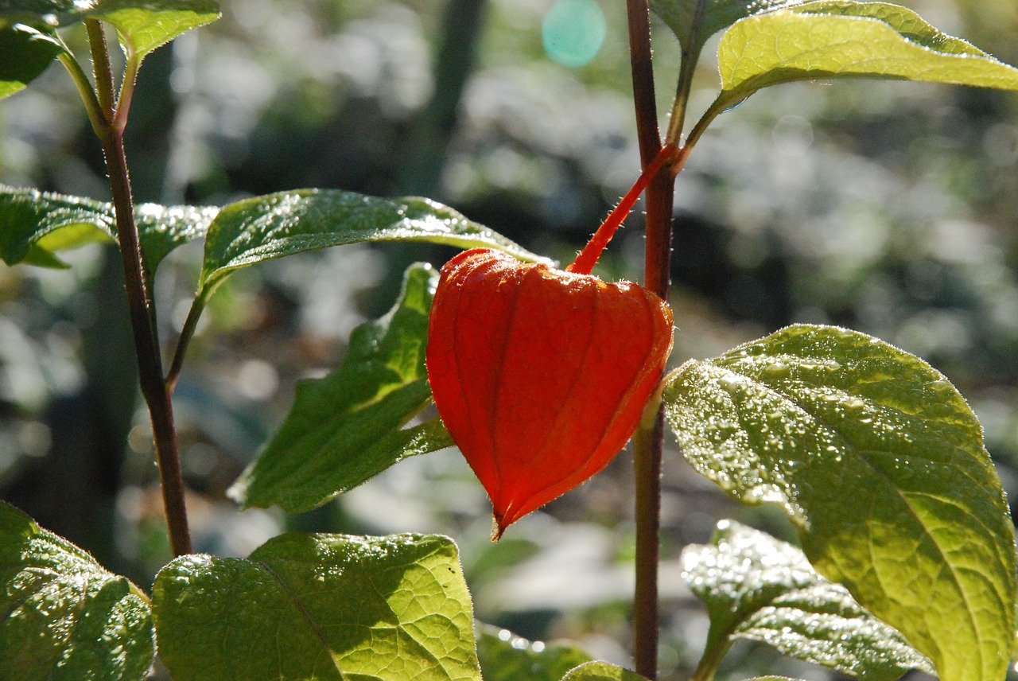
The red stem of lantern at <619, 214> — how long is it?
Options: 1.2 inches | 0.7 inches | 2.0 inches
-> 1.2 inches
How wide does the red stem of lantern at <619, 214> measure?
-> 0.1 inches
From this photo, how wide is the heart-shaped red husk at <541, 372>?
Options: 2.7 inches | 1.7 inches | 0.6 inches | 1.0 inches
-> 1.7 inches
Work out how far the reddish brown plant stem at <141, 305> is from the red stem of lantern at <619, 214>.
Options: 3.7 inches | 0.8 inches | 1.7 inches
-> 3.7 inches
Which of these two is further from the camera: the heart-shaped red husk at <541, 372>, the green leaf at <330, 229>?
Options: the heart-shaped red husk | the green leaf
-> the green leaf
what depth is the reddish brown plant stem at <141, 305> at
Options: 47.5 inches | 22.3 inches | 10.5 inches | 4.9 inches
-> 10.5 inches
